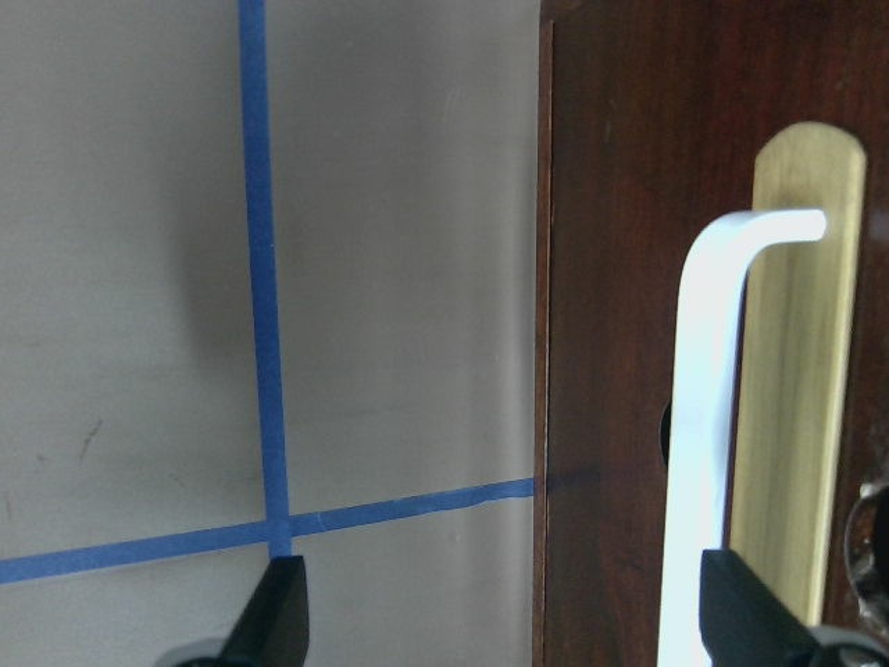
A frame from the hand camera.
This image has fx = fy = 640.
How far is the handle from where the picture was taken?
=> Its depth is about 5.9 inches.
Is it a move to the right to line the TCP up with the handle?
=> Yes.
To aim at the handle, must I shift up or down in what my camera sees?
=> The answer is up.
